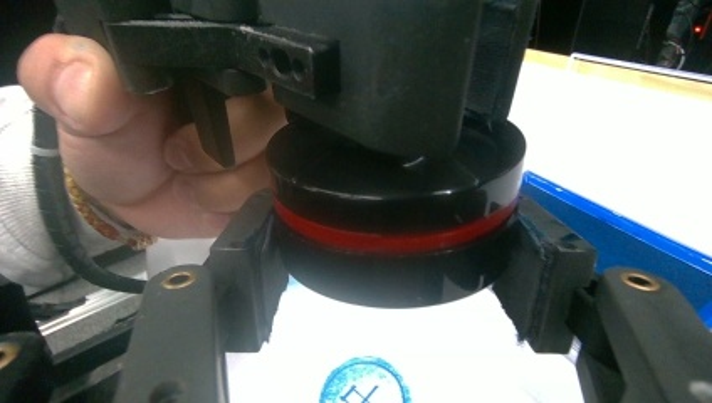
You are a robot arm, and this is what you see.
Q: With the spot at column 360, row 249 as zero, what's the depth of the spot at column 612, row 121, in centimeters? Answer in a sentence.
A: Behind the spot at column 360, row 249, at a greater camera distance, sits the spot at column 612, row 121, by 26.4 cm.
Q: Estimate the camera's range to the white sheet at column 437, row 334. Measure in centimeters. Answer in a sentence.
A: The white sheet at column 437, row 334 sits 19.0 cm from the camera.
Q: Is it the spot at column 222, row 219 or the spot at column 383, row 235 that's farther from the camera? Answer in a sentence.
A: In terms of distance to the camera, between the spot at column 222, row 219 and the spot at column 383, row 235 the larger belongs to the spot at column 222, row 219.
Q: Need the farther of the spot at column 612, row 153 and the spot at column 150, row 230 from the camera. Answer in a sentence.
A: In terms of distance to the camera, between the spot at column 612, row 153 and the spot at column 150, row 230 the larger belongs to the spot at column 612, row 153.
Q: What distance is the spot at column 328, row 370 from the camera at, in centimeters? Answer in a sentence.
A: The estimated depth of the spot at column 328, row 370 from the camera is 18.4 cm.
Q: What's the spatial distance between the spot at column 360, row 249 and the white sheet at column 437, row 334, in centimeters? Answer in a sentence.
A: The 3D distance between the spot at column 360, row 249 and the white sheet at column 437, row 334 comes to 14.0 cm.
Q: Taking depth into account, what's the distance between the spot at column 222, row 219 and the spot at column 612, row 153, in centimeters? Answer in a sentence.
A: As the crow flies, the spot at column 222, row 219 to the spot at column 612, row 153 is 30.4 cm.
